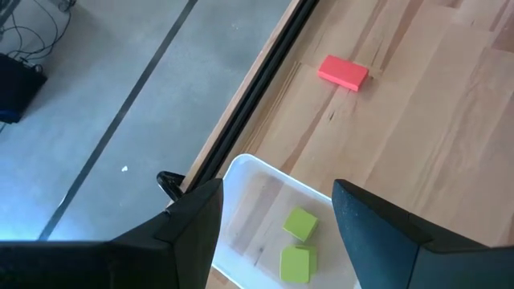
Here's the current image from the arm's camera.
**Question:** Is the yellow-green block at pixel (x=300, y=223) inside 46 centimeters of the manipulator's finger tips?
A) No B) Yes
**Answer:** B

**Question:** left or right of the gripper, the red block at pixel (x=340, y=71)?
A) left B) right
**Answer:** B

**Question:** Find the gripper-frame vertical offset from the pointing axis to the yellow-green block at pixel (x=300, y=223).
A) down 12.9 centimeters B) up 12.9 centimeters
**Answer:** A

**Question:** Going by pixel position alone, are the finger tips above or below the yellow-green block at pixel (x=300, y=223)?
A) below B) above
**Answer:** B

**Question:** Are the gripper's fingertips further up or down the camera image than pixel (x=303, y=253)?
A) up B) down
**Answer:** A

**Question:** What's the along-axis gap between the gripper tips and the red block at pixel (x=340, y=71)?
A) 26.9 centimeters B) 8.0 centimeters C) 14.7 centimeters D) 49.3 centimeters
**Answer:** A

